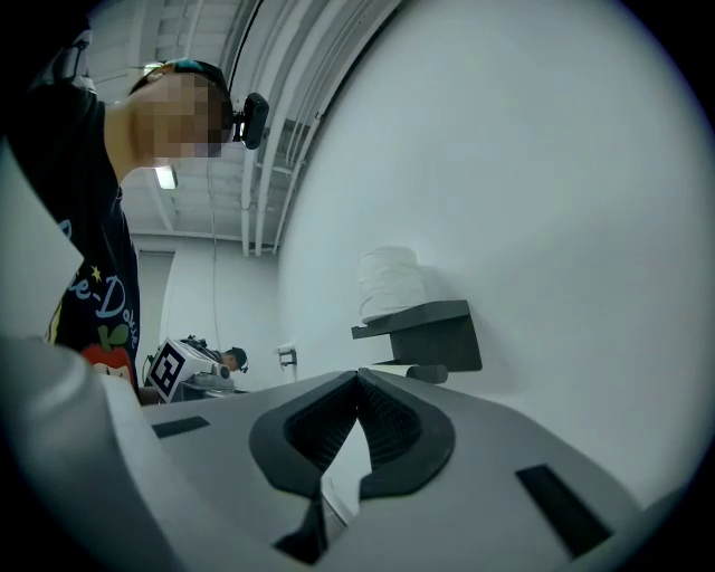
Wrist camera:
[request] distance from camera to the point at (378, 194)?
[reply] 40.7 centimeters
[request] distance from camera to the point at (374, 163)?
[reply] 42.8 centimeters
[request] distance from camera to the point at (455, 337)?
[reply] 22.0 centimeters
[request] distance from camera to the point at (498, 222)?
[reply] 17.7 centimeters
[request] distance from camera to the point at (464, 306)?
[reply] 20.2 centimeters
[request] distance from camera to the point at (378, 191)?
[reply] 40.8 centimeters
